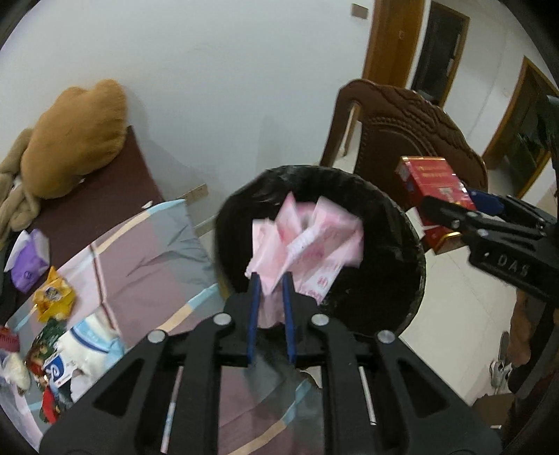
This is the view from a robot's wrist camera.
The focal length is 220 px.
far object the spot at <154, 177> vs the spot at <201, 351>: The spot at <154, 177>
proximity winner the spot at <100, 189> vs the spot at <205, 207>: The spot at <100, 189>
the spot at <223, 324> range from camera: 3 in
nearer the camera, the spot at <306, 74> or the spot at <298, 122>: The spot at <306, 74>
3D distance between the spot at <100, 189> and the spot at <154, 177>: 17 in
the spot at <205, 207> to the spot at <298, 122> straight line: 28 in
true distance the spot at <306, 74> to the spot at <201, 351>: 47 in
